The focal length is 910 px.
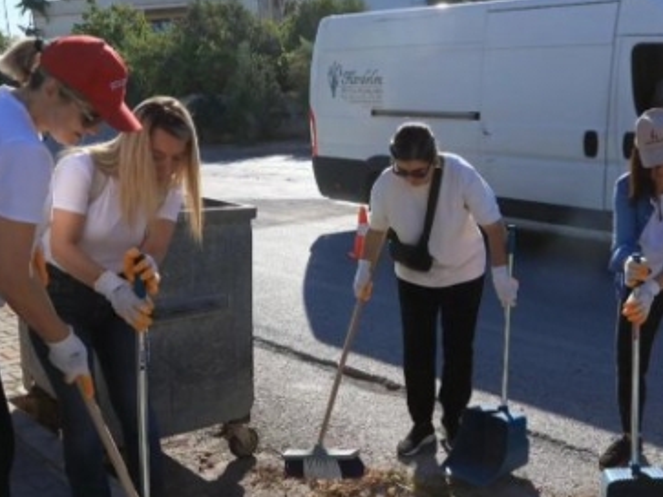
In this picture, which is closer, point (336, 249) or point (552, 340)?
point (552, 340)

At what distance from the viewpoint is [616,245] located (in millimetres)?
4129

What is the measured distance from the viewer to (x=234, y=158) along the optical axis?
24424mm

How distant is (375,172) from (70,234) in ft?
23.1

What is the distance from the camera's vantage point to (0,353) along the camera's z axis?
6.49 meters

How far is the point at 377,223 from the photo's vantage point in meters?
4.51

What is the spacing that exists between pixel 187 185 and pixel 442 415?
2.04m

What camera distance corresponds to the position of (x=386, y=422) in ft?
17.0

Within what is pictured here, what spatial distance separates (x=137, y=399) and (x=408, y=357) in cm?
152

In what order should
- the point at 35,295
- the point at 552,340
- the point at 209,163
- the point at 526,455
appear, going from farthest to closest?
1. the point at 209,163
2. the point at 552,340
3. the point at 526,455
4. the point at 35,295

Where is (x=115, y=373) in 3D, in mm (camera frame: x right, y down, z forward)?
(-828, 482, 3563)

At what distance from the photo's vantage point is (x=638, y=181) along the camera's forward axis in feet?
13.2

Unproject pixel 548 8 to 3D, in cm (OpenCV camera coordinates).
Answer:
(208, -230, 859)

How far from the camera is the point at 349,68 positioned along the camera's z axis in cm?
1057

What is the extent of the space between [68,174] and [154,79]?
29.3m

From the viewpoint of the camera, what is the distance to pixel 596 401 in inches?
211

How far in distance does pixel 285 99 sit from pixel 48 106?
1104 inches

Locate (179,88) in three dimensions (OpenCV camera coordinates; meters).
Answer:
(-5.11, -5.41, 31.16)

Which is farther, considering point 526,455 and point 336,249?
point 336,249

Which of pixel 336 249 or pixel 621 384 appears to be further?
pixel 336 249

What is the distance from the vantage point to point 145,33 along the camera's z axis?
3398 cm

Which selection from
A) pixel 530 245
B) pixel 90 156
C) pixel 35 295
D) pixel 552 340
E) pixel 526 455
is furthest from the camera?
pixel 530 245

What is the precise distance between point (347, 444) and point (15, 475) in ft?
5.43
